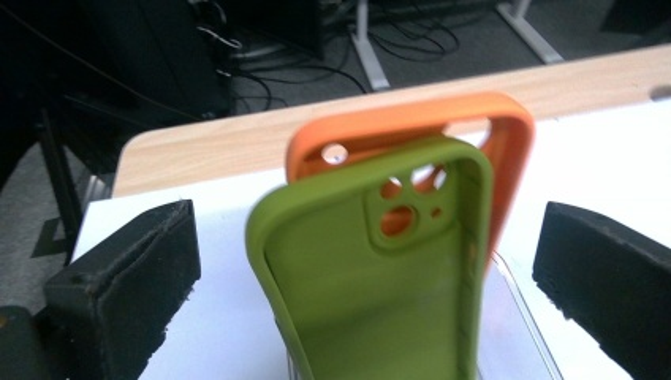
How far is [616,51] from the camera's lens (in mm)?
1442

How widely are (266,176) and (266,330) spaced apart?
4.85 inches

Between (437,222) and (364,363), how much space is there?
2.56 inches

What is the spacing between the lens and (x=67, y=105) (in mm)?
968

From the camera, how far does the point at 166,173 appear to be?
1.036ft

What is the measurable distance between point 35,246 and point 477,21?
6.536ft

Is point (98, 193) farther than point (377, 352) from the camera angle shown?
Yes

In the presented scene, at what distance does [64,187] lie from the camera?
0.961m

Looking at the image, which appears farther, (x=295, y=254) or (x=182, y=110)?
(x=182, y=110)

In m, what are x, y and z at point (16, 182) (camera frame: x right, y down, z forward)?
(-1.183, -0.028, 1.266)

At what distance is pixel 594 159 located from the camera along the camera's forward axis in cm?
27.6

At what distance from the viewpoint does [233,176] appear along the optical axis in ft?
0.945

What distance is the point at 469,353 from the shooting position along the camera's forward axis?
0.148 metres

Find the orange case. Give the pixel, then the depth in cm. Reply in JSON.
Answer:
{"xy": [412, 132], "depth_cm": 9.5}

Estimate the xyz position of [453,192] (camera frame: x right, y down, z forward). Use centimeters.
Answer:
(3.8, 0.1, 11.2)

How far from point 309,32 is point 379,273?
128.2cm

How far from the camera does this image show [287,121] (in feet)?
1.152

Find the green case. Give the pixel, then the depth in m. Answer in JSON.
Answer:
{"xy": [372, 277], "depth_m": 0.115}

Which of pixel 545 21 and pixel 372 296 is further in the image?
pixel 545 21
